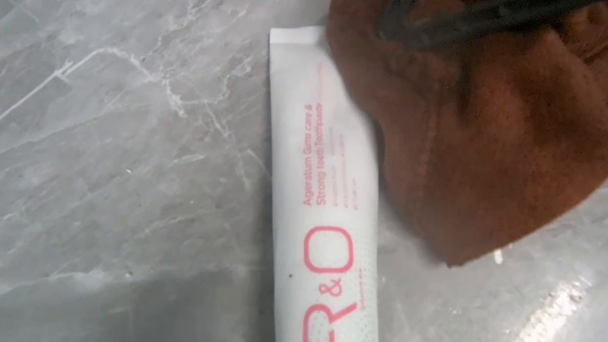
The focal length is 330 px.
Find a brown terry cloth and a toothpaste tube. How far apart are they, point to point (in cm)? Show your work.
Brown terry cloth: at (509, 117), depth ≈ 11.2 cm
Toothpaste tube: at (323, 136), depth ≈ 12.6 cm
Difference across the image ≈ 6.4 cm
Depth difference = 12.6 − 11.2 = 1.4 cm
Distance = √(difference across the image² + depth difference²) = √(6.4² + 1.4²) = 6.6 cm
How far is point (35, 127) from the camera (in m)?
0.151
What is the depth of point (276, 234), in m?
0.116
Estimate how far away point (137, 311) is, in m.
0.127
